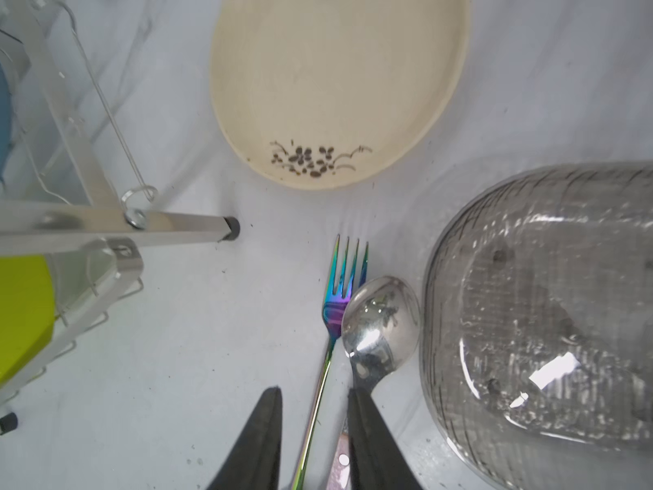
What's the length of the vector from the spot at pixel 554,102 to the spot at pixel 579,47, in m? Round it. 0.03 metres
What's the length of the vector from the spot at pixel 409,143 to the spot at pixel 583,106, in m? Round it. 0.09 metres
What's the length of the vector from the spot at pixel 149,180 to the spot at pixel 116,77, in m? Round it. 0.09 metres
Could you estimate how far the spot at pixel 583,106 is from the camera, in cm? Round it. I'd say 14 centimetres.
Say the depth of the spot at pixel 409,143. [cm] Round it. I'd estimate 15 centimetres.
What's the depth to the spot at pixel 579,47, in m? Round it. Somewhere near 0.14 metres.
